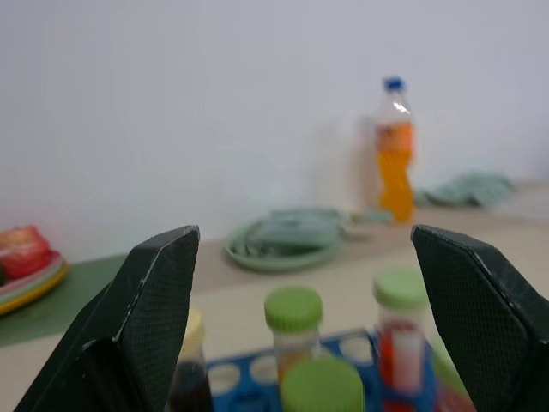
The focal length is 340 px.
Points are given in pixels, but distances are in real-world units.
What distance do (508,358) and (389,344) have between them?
169 mm

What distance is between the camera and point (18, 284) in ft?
1.451

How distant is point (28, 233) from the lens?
1.705ft

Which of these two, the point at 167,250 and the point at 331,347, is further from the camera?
the point at 331,347

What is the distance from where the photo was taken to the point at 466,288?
0.074 m

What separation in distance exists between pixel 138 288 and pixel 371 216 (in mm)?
527

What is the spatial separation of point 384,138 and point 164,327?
1.861 feet

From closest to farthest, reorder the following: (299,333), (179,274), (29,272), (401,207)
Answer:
1. (179,274)
2. (299,333)
3. (29,272)
4. (401,207)

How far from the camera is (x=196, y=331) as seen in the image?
0.192 m

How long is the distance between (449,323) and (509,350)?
22mm

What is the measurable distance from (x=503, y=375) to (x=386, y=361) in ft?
0.584

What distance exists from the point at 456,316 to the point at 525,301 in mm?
19

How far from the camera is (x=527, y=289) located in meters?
0.064

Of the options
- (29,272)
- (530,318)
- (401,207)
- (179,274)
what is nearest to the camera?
(530,318)

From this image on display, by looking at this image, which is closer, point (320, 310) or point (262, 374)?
point (320, 310)

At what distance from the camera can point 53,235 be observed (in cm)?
57.0

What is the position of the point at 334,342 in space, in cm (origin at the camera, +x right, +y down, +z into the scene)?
(4.7, 10.9, 27.2)

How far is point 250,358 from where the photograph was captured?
0.859 feet

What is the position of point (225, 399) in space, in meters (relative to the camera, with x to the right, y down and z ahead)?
(-0.034, 0.131, 0.229)

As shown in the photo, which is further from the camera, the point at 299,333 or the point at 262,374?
the point at 262,374

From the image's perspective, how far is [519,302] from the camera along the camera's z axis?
0.062m

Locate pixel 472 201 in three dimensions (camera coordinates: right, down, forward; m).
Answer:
(0.380, -0.011, 0.651)

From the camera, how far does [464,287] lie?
7.5 centimetres
